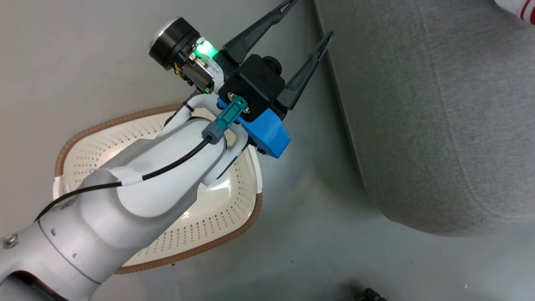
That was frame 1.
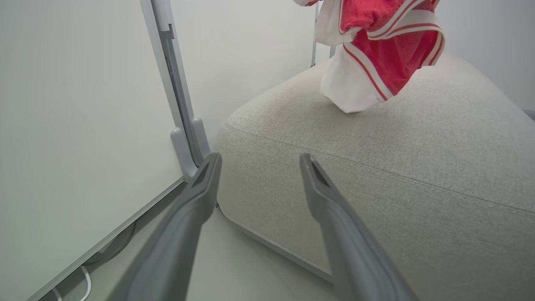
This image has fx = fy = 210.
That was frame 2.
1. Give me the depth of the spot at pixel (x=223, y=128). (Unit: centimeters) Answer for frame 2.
41.4cm
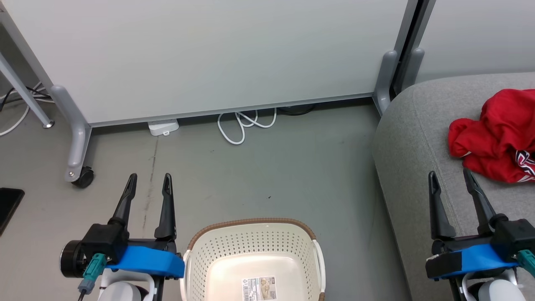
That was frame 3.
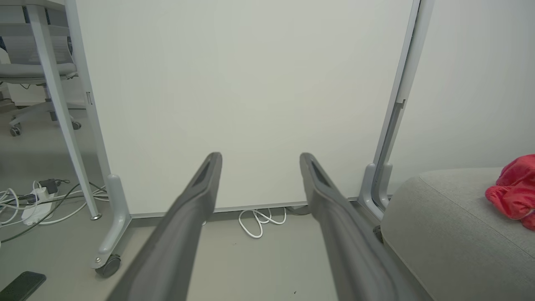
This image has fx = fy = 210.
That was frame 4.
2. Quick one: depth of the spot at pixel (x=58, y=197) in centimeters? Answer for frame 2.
39.3cm
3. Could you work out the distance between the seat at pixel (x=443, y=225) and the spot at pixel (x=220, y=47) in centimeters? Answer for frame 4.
73.5cm
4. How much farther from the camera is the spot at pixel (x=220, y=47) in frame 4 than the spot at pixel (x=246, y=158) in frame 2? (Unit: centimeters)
23.6cm
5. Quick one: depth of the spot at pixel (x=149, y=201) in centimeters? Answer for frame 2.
58.4cm
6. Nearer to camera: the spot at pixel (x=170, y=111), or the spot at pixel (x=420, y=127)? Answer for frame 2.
the spot at pixel (x=420, y=127)
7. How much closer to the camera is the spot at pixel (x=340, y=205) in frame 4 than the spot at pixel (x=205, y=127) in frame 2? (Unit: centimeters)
64.3cm
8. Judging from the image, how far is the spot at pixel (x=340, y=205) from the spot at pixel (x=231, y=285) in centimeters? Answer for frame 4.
68.4cm
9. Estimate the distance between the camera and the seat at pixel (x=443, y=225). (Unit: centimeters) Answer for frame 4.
45.8cm
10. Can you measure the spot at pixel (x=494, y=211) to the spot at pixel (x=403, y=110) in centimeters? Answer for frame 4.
46.7cm
